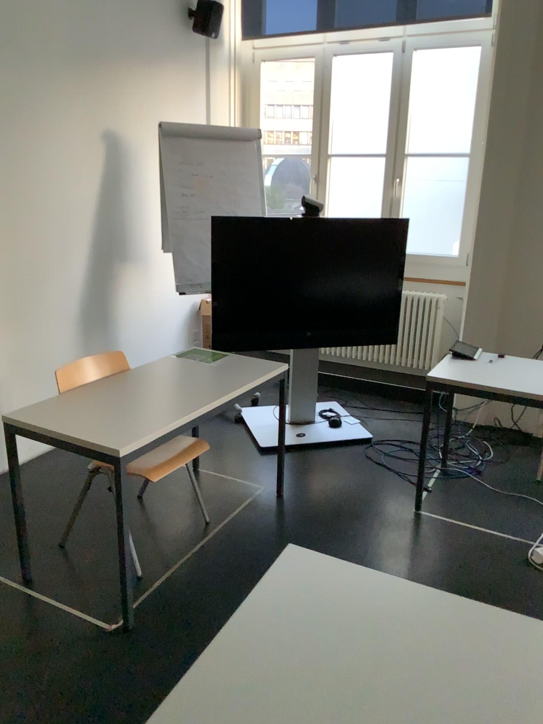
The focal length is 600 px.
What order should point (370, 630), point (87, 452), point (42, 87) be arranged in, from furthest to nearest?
point (42, 87)
point (87, 452)
point (370, 630)

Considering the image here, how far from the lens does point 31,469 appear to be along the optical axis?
3264mm

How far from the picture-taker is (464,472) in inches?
137

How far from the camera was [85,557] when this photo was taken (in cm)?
261

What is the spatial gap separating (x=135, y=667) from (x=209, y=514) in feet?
3.25

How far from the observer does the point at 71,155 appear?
344 centimetres

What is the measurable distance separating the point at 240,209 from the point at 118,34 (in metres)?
1.29

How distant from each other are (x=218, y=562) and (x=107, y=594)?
47cm

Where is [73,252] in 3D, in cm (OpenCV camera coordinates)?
(-117, -61, 356)

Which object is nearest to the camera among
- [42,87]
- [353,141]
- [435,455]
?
[42,87]

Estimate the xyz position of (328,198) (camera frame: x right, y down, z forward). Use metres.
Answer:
(0.47, -1.28, 4.93)

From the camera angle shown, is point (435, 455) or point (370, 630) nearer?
point (370, 630)

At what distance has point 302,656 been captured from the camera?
45.3 inches

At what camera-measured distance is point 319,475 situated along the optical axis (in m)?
3.44

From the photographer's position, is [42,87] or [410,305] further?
[410,305]

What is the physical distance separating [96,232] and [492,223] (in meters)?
2.51

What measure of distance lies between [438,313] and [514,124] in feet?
4.99

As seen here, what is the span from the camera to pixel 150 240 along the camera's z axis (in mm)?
4273

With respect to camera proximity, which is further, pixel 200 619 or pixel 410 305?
pixel 410 305

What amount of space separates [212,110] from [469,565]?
3.81 m

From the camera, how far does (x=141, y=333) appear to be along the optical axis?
4.30 m

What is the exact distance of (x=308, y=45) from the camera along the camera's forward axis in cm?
461

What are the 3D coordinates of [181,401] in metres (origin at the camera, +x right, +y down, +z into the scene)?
(-0.37, 0.20, 2.46)
